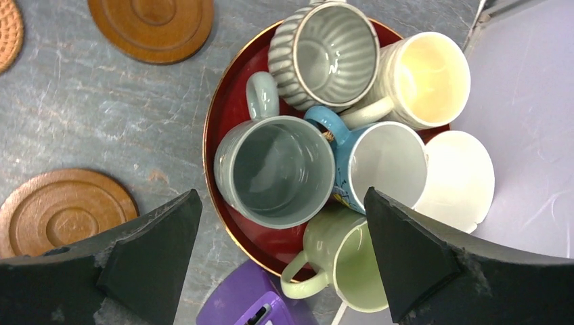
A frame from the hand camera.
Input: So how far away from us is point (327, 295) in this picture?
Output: 35.1 cm
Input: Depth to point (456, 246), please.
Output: 7.6 cm
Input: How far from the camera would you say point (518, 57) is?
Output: 35.9 cm
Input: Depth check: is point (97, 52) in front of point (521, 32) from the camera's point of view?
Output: Yes
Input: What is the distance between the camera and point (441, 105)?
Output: 29.8 cm
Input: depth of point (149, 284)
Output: 9.4 cm
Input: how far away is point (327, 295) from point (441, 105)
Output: 25.0 cm
